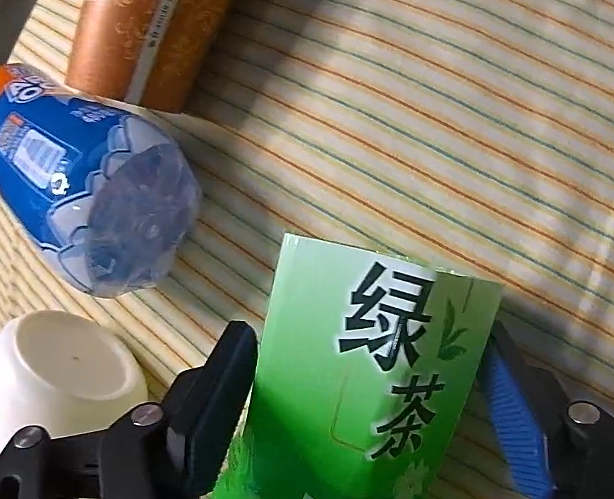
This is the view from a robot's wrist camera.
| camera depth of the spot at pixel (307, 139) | 155 mm. |
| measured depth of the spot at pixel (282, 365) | 97 mm. |
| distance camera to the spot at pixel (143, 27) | 129 mm. |
